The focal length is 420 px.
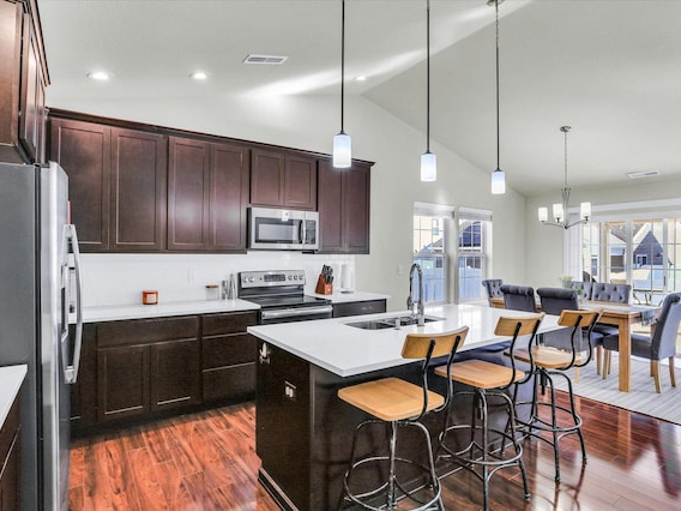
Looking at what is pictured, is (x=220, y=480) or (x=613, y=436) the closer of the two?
(x=220, y=480)

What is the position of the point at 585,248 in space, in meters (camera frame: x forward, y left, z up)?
(6.57, -3.88, 0.10)

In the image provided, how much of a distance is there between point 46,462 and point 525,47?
4398 mm

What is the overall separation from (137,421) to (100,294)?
1098 mm

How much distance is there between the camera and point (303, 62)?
11.5 ft

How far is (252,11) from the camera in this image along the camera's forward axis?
247 centimetres

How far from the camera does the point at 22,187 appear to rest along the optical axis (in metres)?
1.71

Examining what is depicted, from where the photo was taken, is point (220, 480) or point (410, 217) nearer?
point (220, 480)

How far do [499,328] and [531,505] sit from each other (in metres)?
0.95

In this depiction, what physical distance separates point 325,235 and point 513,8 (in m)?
2.67

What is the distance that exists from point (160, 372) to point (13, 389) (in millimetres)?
1896

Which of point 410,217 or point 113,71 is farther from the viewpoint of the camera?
point 410,217

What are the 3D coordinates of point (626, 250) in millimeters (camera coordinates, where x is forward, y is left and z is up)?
(6139, -4232, 79)

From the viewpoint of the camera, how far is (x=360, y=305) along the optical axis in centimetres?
442

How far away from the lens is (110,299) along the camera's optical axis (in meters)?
3.63

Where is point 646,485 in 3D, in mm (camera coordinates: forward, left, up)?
(2411, -1783, -1336)

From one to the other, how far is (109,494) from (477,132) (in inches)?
207

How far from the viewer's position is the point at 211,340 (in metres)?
3.51

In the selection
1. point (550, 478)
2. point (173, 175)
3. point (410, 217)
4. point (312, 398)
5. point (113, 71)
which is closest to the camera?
point (312, 398)

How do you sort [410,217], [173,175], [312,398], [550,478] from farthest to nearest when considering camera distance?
[410,217] > [173,175] > [550,478] > [312,398]

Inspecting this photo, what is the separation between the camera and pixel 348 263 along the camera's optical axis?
16.7ft

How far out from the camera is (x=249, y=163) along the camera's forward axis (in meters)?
4.08

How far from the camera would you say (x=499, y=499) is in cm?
228
